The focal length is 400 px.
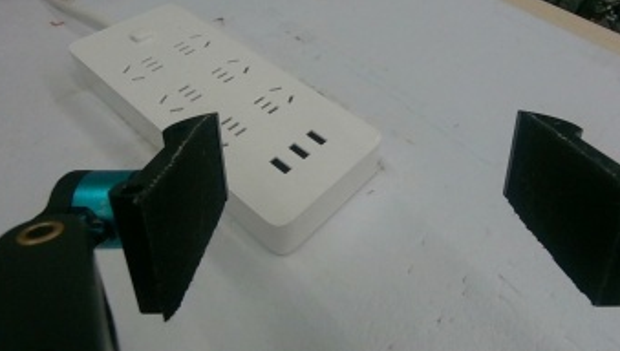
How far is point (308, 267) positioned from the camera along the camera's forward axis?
20.6 cm

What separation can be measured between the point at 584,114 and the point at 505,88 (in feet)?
0.191

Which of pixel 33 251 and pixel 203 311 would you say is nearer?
pixel 33 251

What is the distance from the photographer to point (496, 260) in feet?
0.678

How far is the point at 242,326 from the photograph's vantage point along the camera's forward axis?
188 mm

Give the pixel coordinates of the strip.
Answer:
(222, 112)

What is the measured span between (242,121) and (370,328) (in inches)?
5.12

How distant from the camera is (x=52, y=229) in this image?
0.074 meters

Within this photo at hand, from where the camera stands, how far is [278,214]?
0.191 meters

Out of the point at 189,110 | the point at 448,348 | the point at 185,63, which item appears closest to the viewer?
the point at 448,348

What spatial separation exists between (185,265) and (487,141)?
229 mm

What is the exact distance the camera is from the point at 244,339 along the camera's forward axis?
7.29 inches

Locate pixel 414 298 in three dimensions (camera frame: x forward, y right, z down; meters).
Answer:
(0.195, 0.052, 0.061)

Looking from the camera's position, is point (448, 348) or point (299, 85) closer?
point (448, 348)

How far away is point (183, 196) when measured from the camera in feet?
0.297

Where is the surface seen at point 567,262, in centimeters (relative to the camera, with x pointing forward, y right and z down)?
(8.7, 5.9, 2.0)

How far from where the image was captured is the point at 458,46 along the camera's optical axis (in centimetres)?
33.0

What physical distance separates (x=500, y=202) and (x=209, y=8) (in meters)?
0.300
